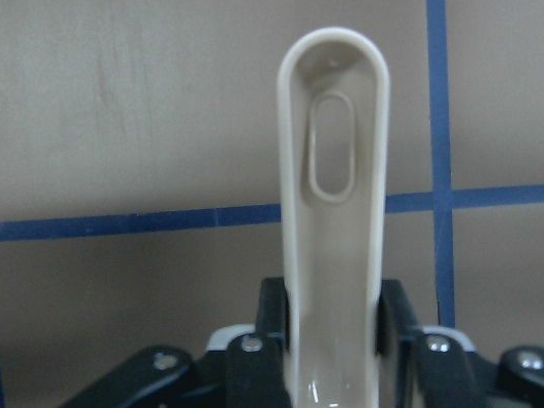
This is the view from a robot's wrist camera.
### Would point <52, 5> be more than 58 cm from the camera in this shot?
No

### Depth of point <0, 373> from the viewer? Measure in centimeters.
~26.0 cm

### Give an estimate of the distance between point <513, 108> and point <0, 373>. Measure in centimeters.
~30.7 cm

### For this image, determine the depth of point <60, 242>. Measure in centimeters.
~25.3 cm

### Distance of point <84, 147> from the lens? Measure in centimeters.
~24.8 cm

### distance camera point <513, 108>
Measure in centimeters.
~24.4 cm

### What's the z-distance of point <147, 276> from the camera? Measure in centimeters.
~25.2 cm

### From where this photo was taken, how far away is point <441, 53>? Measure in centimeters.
~24.3 cm

